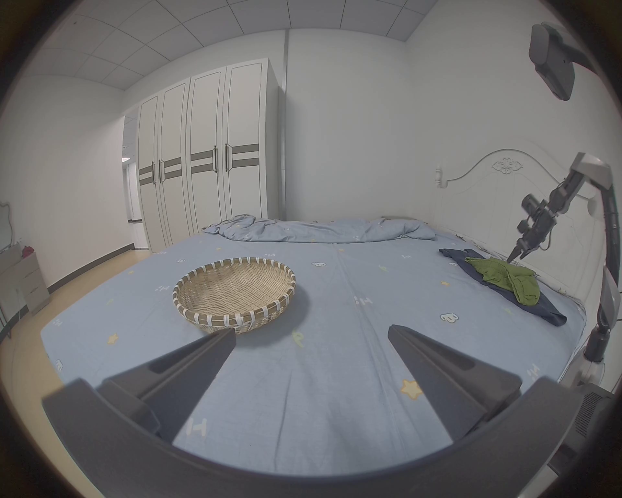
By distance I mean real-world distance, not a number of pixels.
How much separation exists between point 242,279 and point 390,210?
6.219 feet

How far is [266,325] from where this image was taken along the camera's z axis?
0.331m

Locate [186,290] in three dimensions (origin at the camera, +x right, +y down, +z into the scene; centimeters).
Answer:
(-30.3, 10.2, 34.5)

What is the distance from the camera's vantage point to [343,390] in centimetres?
20.1

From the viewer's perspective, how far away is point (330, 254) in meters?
0.722

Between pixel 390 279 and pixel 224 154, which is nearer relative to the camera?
pixel 390 279

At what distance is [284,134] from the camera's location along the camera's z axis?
1.600 meters

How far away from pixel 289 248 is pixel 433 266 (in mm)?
643

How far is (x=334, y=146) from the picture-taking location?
164.7cm

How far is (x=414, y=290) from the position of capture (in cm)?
44.9

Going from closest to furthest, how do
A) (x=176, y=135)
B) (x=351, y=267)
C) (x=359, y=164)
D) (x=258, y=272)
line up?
(x=258, y=272) < (x=351, y=267) < (x=176, y=135) < (x=359, y=164)

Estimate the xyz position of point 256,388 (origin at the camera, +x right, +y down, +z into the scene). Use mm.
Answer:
(-82, 208, 199)

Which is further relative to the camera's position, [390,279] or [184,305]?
[390,279]

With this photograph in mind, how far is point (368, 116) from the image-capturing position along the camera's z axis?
4.963ft

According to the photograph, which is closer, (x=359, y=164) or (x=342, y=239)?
(x=342, y=239)

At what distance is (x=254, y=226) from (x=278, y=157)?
1.076m

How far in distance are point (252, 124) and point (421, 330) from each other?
1623mm

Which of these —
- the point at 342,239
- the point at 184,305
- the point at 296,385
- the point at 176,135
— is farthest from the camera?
the point at 176,135

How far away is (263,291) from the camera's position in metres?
0.438

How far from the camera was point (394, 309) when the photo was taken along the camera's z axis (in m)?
0.376

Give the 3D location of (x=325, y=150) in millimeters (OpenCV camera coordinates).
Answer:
(156, -1077, 1666)

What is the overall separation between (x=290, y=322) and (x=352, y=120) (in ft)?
6.696

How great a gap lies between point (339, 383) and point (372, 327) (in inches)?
5.82
